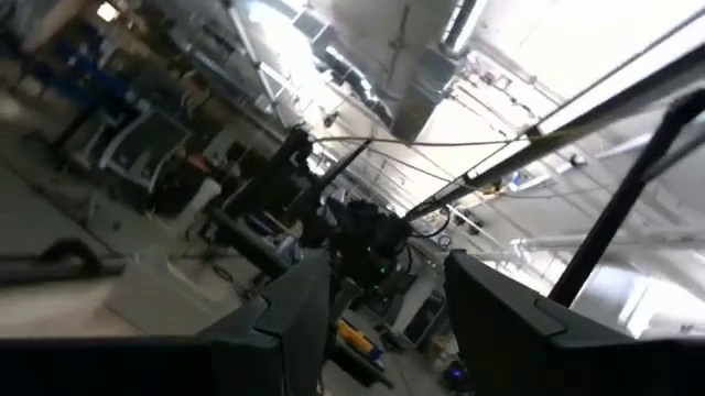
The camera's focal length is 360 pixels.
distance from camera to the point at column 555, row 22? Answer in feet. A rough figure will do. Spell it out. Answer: seven feet
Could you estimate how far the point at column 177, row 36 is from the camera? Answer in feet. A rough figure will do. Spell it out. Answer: fifteen feet
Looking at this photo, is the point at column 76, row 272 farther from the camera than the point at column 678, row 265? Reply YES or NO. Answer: NO
